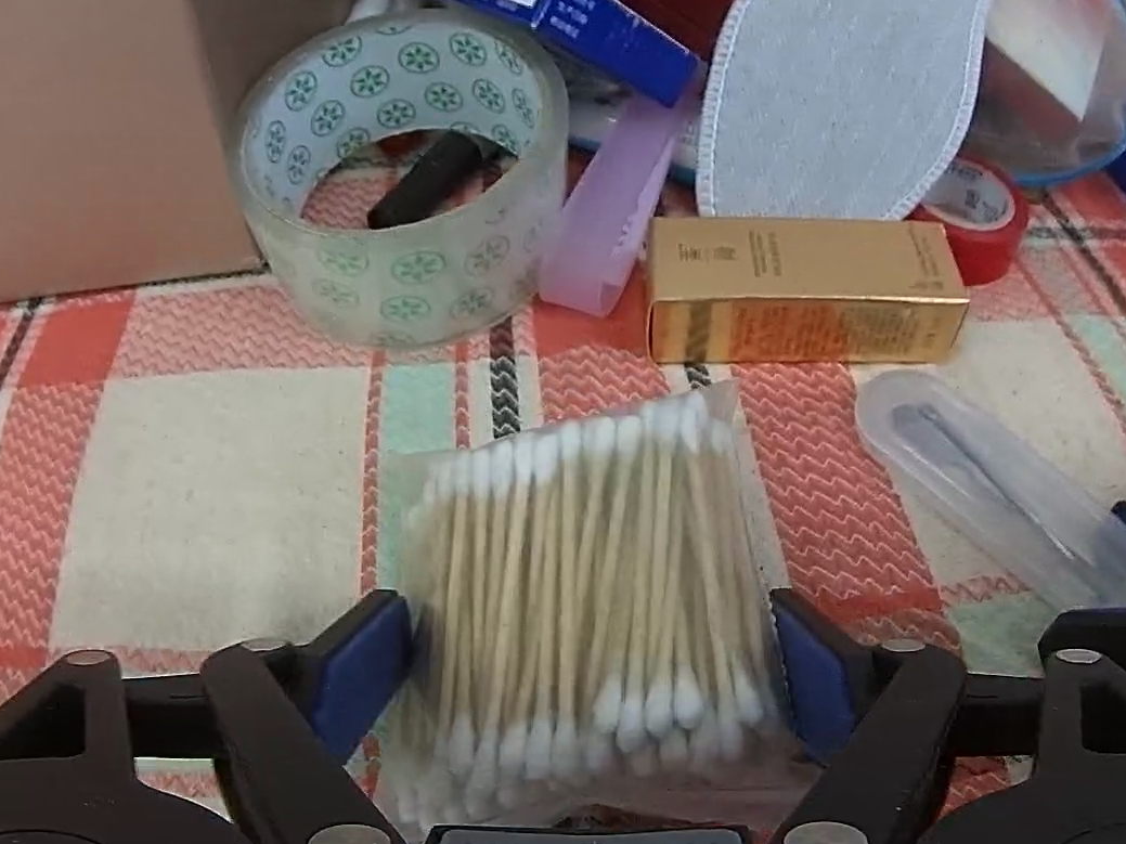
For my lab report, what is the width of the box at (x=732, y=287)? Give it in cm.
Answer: Around 3.6 cm, I'd say.
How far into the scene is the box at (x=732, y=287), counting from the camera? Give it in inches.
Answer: 7.5 in.
